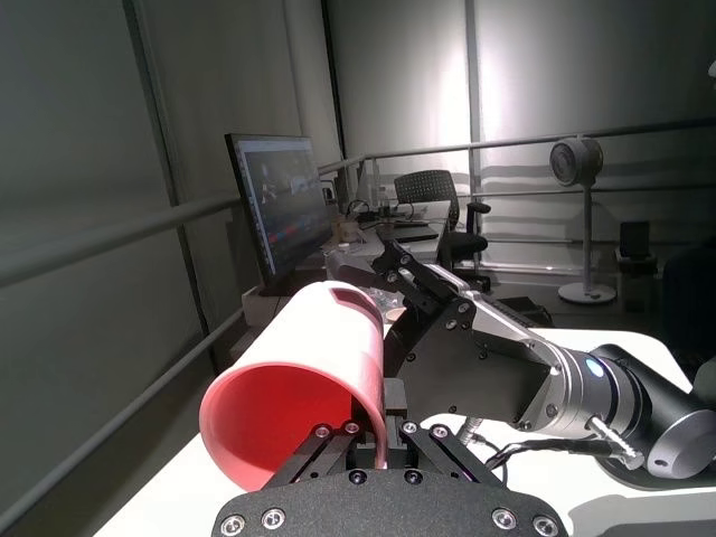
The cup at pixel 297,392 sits 214 mm from the camera.
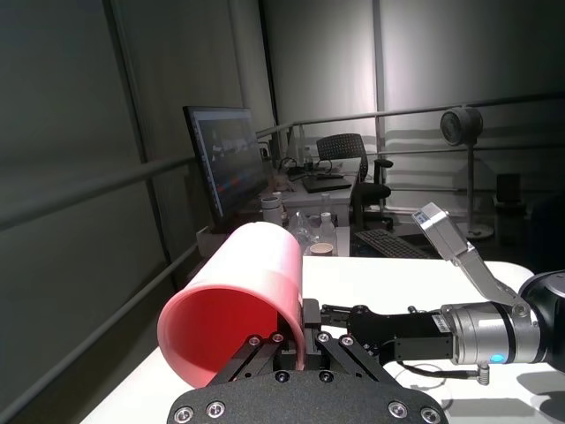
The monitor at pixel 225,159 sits 1213 mm from the camera.
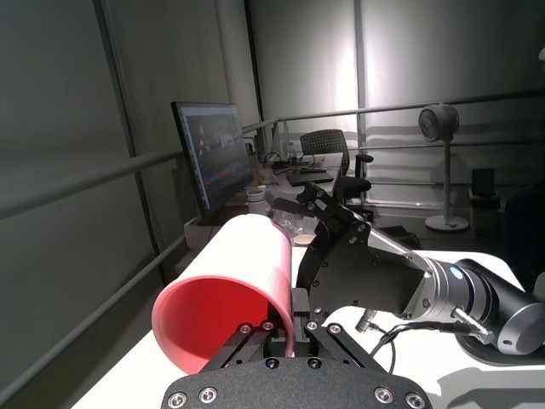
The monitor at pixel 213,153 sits 1222 mm from the camera.
